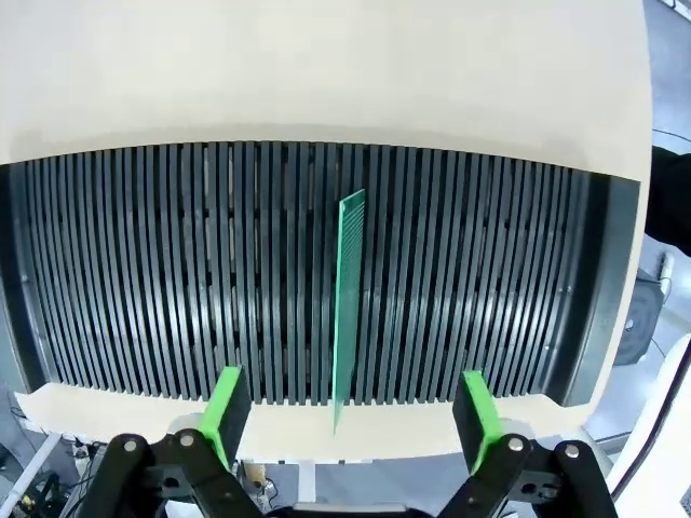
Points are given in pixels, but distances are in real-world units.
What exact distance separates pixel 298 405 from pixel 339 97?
0.217 metres

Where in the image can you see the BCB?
(348, 302)

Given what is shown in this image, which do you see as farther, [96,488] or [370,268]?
[370,268]

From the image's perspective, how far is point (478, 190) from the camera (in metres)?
0.233

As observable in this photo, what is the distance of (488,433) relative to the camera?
9.5 cm

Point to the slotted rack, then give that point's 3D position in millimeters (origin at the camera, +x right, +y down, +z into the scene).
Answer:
(163, 270), at (-120, 1, 236)

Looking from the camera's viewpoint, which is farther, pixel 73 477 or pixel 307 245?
pixel 73 477

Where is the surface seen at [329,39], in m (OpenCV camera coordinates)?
(-0.010, -0.148, 0.219)

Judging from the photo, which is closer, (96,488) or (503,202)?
(96,488)

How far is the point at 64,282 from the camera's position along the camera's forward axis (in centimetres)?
22.7

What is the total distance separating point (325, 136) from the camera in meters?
0.238

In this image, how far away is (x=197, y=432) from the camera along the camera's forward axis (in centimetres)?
9.5

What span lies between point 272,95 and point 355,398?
21.7 cm

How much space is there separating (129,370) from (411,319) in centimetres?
21.3

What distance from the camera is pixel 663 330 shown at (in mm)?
1368

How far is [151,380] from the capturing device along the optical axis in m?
0.253

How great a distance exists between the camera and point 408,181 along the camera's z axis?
0.749ft

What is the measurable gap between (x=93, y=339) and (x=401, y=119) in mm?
270

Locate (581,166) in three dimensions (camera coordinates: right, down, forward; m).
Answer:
(0.184, -0.079, 0.255)
